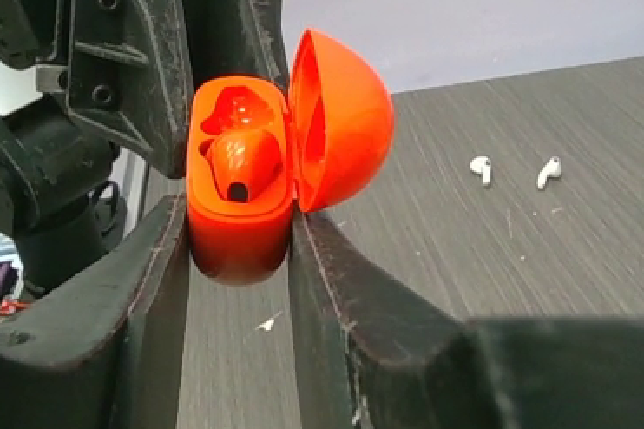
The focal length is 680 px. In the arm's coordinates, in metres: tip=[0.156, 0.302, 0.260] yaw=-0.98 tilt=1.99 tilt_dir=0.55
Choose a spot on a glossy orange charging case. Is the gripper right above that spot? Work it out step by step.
Glossy orange charging case: pixel (264, 151)
Where the gripper would land: (239, 211)
Error right in the picture ≈ 0.007 m
Error up in the picture ≈ -0.006 m, after correcting for the viewing angle (in raw pixels, the point is above the landing spot)
Picture right, in the arm's axes = (cos(yaw), sin(yaw)) = (cos(-0.98), sin(-0.98)) = (0.557, -0.830)
Picture up, in the arm's axes = (-sin(yaw), cos(yaw)) = (0.830, 0.557)
Move = error right × picture right + error up × picture up = 0.007 × (0.557, -0.830) + (-0.006) × (0.830, 0.557) = (-0.001, -0.009) m
Target = tip + move = (0.156, 0.302) + (-0.001, -0.009) = (0.155, 0.293) m
Distance to move = √((-0.001)² + (-0.009)²) = 0.009 m
Lined up (within 0.02 m)? 0.009 < 0.02, so yes
